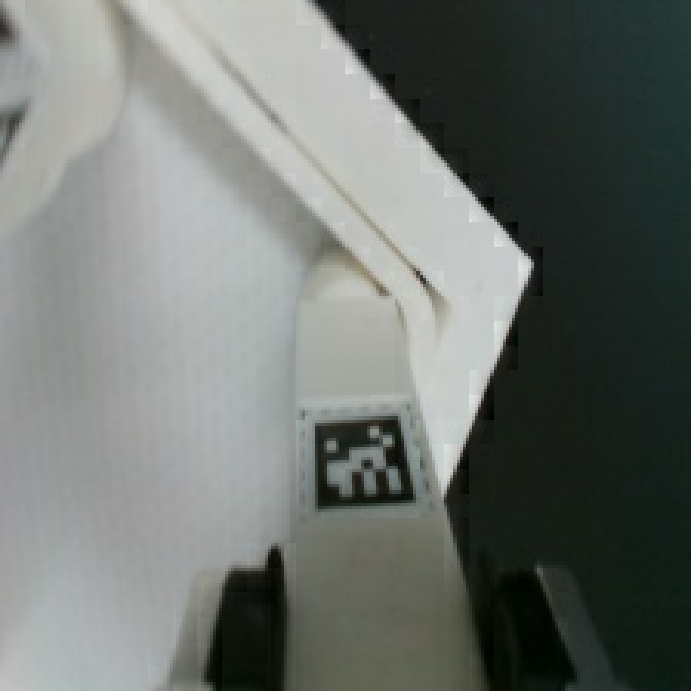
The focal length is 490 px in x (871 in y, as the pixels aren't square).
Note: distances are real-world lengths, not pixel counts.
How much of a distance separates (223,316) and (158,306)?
0.023 m

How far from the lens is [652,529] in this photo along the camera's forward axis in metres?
0.225

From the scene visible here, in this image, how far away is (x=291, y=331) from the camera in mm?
187

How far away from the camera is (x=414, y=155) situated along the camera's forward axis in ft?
0.505

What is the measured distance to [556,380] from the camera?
0.206 m

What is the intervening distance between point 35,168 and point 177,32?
4.3cm

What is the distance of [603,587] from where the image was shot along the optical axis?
8.94 inches

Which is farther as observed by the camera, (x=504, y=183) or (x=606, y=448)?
(x=606, y=448)

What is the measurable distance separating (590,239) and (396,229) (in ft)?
0.296

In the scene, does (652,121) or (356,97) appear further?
(652,121)

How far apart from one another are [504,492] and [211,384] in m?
0.126

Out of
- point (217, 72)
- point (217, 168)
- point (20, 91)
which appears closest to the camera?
point (20, 91)

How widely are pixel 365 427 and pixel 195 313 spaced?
10.8 centimetres

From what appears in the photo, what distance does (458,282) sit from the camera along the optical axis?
16.3 cm

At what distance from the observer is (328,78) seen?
5.78 inches

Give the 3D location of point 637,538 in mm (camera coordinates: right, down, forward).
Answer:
(132, 51, 225)

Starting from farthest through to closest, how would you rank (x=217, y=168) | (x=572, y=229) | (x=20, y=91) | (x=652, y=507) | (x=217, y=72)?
(x=652, y=507) > (x=572, y=229) > (x=217, y=168) > (x=217, y=72) > (x=20, y=91)

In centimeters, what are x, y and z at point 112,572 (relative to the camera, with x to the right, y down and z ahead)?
(-9.5, 5.2, 19.6)

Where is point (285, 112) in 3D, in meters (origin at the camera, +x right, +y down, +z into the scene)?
(-0.020, -0.039, 0.148)

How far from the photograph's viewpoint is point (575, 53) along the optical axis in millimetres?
182

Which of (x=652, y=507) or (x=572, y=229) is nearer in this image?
(x=572, y=229)

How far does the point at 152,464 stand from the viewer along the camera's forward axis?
0.625ft

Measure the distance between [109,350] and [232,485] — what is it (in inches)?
2.13
